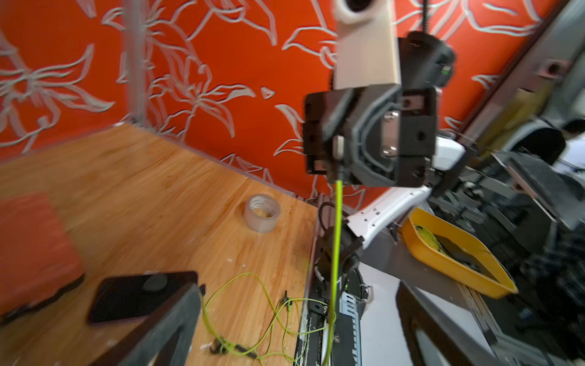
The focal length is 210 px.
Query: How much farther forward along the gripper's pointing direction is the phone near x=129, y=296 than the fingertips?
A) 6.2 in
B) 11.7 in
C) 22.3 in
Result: A
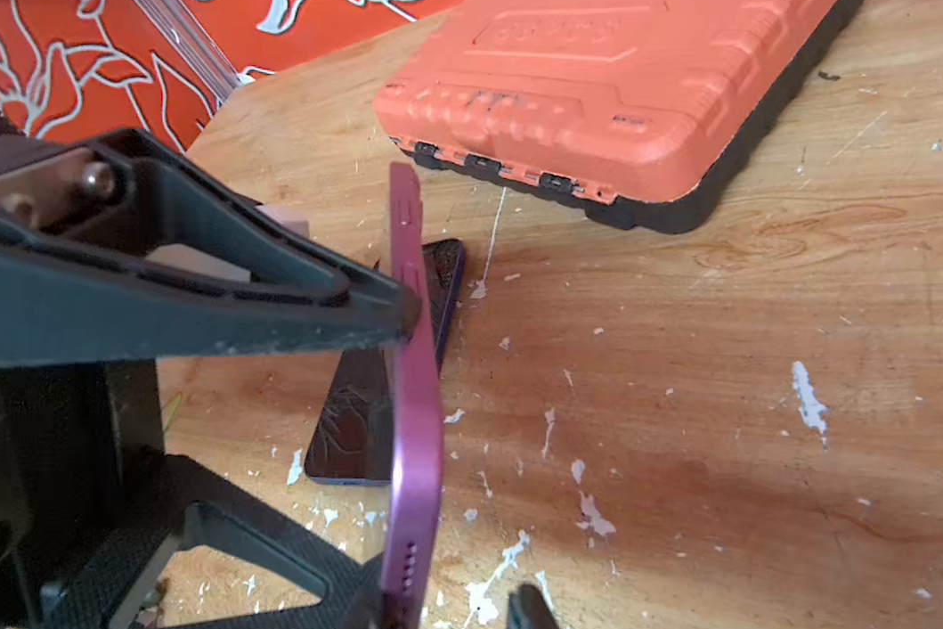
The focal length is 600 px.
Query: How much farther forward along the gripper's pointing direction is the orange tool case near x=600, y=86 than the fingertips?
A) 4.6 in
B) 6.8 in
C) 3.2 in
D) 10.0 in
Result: D
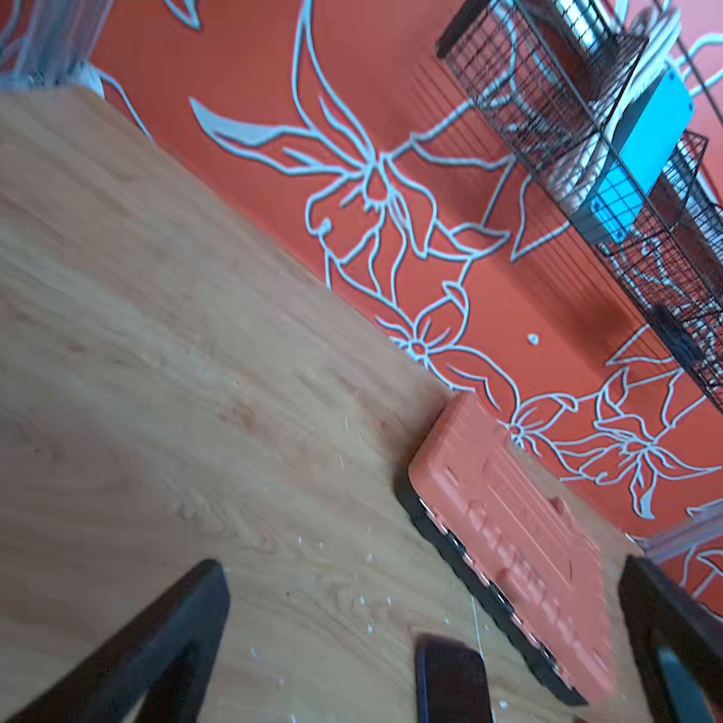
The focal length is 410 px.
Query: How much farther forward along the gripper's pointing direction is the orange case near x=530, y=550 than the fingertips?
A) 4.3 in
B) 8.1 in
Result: B
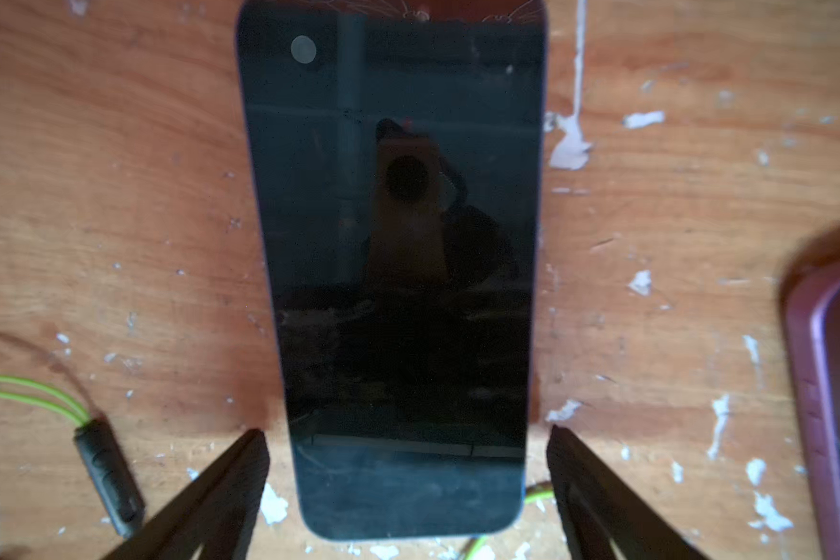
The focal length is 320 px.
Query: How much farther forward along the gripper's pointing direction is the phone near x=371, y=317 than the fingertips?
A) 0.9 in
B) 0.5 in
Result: B
